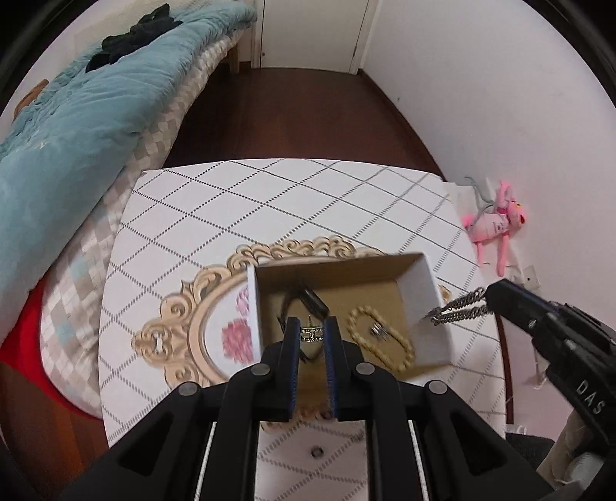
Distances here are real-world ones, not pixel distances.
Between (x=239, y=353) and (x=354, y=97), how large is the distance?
5.749ft

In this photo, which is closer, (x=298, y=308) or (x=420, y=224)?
(x=298, y=308)

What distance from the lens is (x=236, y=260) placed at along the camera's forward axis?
0.888 ft

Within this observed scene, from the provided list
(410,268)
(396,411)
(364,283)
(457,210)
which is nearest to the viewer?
(396,411)

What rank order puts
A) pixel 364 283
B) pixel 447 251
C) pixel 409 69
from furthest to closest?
pixel 409 69 → pixel 447 251 → pixel 364 283

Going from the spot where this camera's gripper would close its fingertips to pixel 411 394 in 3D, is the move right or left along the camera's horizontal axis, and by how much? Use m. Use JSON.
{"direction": "right", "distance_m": 0.036}

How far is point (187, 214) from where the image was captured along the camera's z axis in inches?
11.33

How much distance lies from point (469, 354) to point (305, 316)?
23.9 cm

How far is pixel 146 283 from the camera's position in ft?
0.785

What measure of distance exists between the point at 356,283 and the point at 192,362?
8.05 inches

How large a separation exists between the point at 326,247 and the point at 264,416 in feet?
0.795

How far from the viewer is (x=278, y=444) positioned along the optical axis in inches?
7.44

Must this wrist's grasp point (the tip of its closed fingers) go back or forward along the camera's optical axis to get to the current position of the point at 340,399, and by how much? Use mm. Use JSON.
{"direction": "back", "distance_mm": 62}

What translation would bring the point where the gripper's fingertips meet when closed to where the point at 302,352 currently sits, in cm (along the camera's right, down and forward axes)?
(-0.7, 5.9, 10.3)

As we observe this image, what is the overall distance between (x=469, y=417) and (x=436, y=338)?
183mm

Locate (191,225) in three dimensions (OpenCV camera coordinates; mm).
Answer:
(-155, -47, 281)

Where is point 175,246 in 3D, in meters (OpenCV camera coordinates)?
(-0.171, -0.019, 0.265)

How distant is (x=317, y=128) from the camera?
3.669 ft

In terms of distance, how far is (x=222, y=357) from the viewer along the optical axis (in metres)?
0.222

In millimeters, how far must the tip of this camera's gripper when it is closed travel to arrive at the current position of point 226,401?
75

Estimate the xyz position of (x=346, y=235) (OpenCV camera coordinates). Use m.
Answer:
(0.048, -0.034, 0.307)

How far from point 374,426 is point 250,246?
0.830ft

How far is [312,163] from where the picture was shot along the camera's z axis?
14.08 inches

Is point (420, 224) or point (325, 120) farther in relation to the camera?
point (325, 120)

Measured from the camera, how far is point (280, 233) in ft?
0.964

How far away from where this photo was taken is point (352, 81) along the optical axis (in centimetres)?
152.9

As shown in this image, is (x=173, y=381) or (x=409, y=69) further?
(x=409, y=69)
